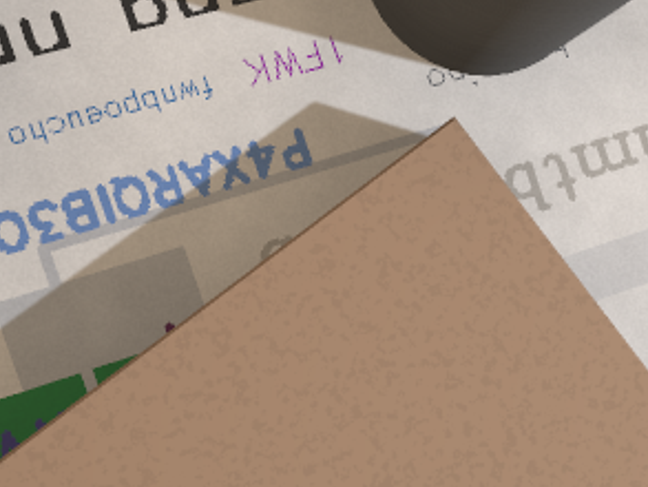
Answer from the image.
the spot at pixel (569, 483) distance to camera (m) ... 0.198
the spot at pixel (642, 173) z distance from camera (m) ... 0.231
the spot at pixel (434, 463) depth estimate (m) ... 0.197
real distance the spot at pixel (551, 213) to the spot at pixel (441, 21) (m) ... 0.059
